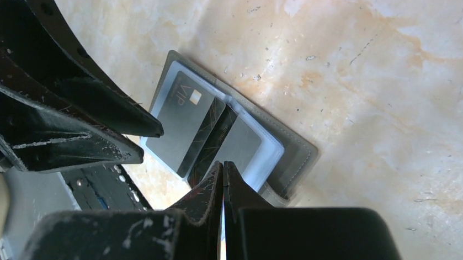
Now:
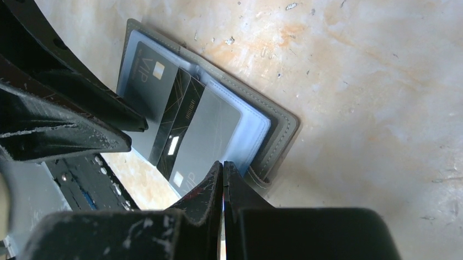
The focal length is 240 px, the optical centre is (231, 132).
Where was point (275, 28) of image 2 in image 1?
[297, 73]
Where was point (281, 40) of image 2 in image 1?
[301, 82]
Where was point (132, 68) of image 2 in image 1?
[169, 92]
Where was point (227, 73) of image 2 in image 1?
[255, 104]
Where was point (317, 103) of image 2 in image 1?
[328, 135]
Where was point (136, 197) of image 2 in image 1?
[154, 204]
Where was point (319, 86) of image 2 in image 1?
[330, 122]
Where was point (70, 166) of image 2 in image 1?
[86, 173]
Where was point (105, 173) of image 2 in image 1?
[123, 181]
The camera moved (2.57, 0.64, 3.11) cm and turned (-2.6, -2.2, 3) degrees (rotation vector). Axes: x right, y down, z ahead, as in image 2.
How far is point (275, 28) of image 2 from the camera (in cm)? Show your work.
Same point in image 1: (297, 73)
Lens distortion: small
Corrected for the turn = (297, 73) rotated by (2.6, 2.2, -3) degrees = (304, 57)
Parallax in x = 304 − 275 = 29 px
Pixels from centre = 304 − 231 = 73 px
Depth = (focal length × move right − pixels from centre × move ahead) ÷ parallax = (240 × 2.57 − 73 × 3.11) ÷ 29 = (616.8 − 227.03) ÷ 29 = 389.77 ÷ 29 = 13.4 cm
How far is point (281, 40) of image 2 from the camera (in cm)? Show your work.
Same point in image 1: (301, 82)
Lens distortion: small
Corrected for the turn = (301, 82) rotated by (2.6, 2.2, -3) degrees = (309, 66)
Parallax in x = 309 − 281 = 28 px
Pixels from centre = 309 − 231 = 78 px
Depth = (focal length × move right − pixels from centre × move ahead) ÷ parallax = (240 × 2.57 − 78 × 3.11) ÷ 28 = (616.8 − 242.58) ÷ 28 = 374.22 ÷ 28 = 13.4 cm
